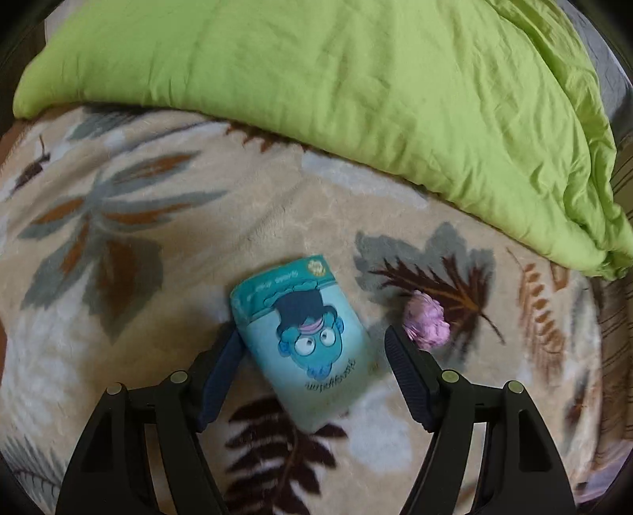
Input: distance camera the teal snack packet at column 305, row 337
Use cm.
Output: Depth: 9.7 centimetres.
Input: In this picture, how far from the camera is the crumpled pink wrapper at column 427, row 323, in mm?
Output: It's 126 millimetres away.
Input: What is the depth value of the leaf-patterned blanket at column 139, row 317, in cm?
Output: 10.2 centimetres from the camera.
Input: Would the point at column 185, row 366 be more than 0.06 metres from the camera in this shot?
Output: Yes.
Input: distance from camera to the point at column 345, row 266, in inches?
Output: It's about 5.8 inches away.
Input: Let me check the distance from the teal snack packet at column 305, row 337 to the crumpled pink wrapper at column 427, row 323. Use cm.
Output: Around 7.5 centimetres, point to point.
